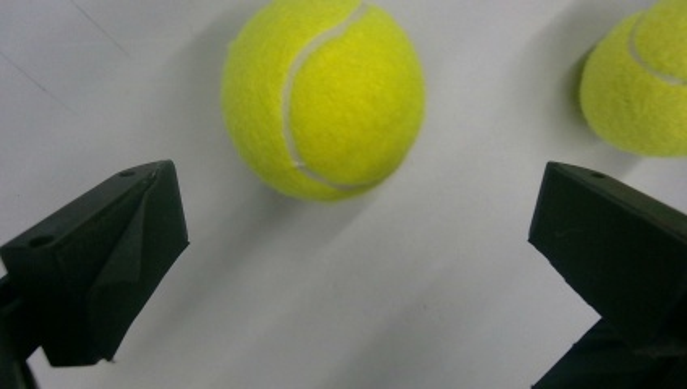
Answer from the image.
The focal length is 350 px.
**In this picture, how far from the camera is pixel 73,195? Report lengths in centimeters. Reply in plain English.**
The z-distance from the camera to pixel 73,195 is 13.6 centimeters.

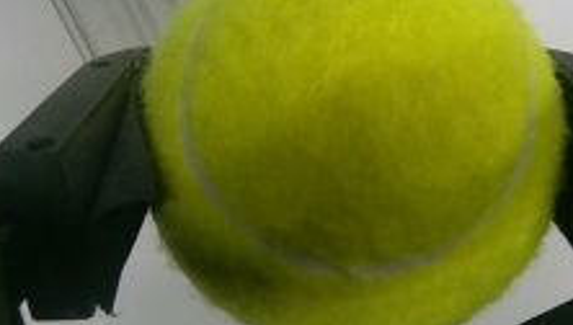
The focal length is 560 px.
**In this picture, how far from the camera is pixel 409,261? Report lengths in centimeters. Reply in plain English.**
The z-distance from the camera to pixel 409,261 is 7.2 centimeters.

